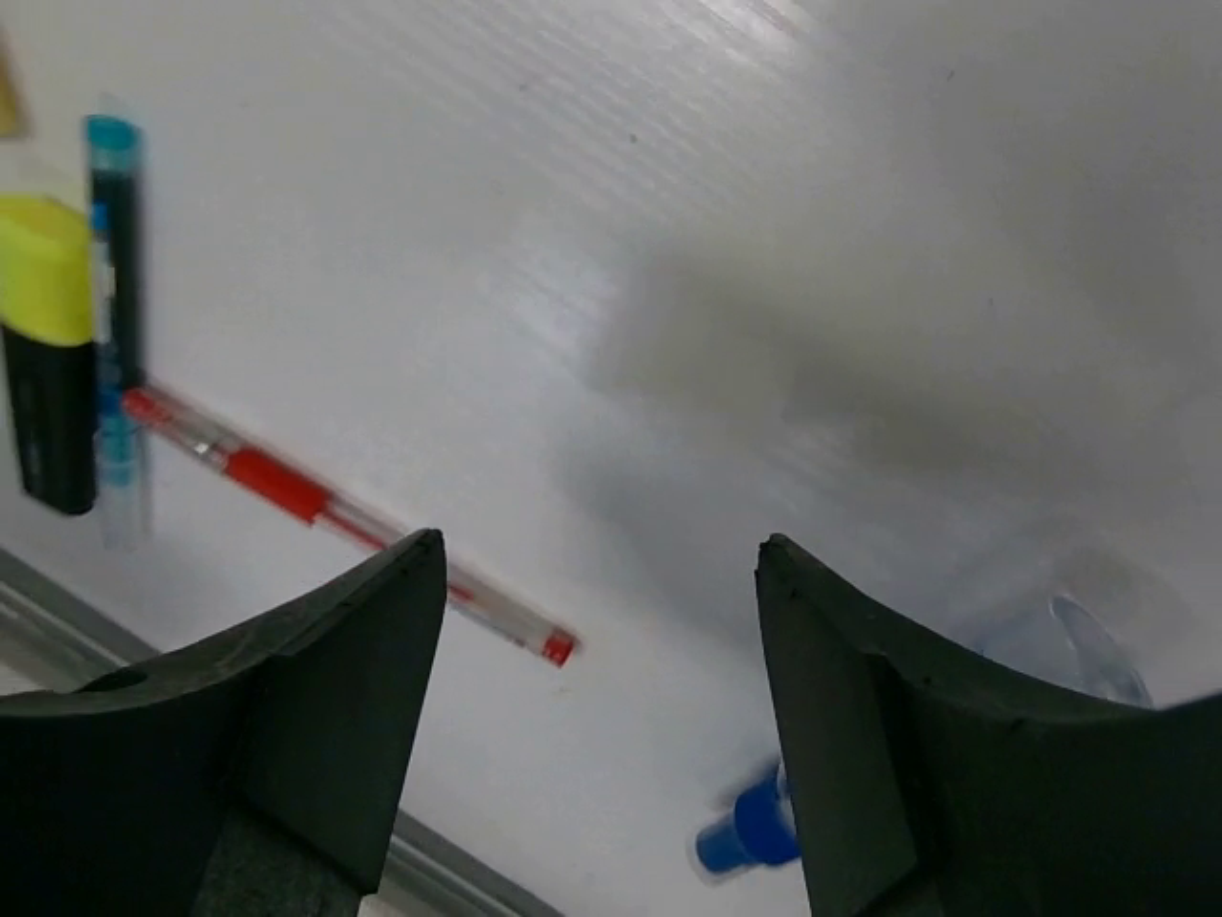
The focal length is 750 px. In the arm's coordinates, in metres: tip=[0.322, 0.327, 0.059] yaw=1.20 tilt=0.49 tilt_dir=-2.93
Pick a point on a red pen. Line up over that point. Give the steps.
Red pen: at (180, 425)
Where the gripper would land: (652, 460)
Gap right in the picture ≈ -0.142 m
Gap up in the picture ≈ -0.006 m (measured in the arm's xy plane; from this camera angle, the point appears above the landing spot)
Picture right, in the arm's axes = (cos(yaw), sin(yaw)) = (cos(1.20), sin(1.20)) = (0.362, 0.932)
Picture up, in the arm's axes = (-sin(yaw), cos(yaw)) = (-0.932, 0.362)
Move = gap right × picture right + gap up × picture up = -0.142 × (0.362, 0.932) + (-0.006) × (-0.932, 0.362) = (-0.046, -0.135) m
Goal = tip + move = (0.322, 0.327) + (-0.046, -0.135) = (0.276, 0.192) m
Length of the move = √((-0.046)² + (-0.135)²) = 0.143 m
Lined up before moving (within 0.02 m)? 0.143 ≥ 0.02, so no
